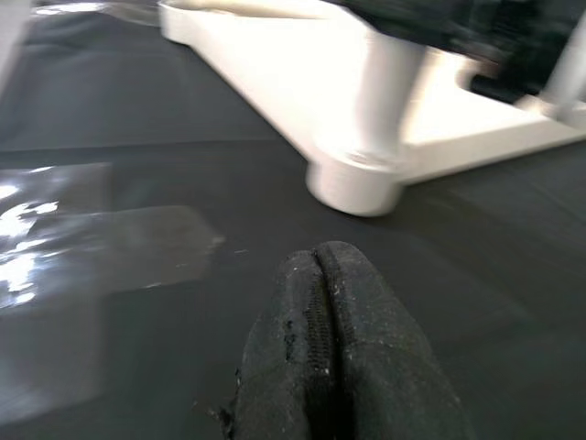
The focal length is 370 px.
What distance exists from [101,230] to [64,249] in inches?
0.74

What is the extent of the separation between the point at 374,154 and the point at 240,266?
93 mm

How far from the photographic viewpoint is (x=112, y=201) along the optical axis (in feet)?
0.665

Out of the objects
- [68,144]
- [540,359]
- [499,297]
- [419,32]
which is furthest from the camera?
[68,144]

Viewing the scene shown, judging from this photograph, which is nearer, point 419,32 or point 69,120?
point 419,32

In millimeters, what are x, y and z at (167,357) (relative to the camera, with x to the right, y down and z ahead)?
(-51, 52, 143)

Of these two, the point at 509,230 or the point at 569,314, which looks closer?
the point at 569,314

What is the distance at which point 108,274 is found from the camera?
6.57 inches

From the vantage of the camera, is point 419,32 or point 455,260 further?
point 455,260

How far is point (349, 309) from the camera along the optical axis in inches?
2.67

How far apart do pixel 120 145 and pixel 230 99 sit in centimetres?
11.5

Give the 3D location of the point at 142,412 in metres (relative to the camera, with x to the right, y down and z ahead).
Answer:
(-0.053, 0.064, 0.127)

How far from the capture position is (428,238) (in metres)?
0.226

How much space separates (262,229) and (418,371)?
15.4 centimetres

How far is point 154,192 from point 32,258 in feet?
0.228

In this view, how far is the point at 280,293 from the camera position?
0.241 feet

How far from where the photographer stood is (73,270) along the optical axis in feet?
0.542

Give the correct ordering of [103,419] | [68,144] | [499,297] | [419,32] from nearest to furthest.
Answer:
[103,419] < [419,32] < [499,297] < [68,144]

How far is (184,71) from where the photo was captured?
355 millimetres

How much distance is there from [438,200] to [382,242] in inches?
2.72

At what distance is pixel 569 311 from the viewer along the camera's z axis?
0.203m

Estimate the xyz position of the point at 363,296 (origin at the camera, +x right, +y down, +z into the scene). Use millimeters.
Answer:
(12, 14, 71)

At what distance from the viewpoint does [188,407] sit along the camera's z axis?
0.130m
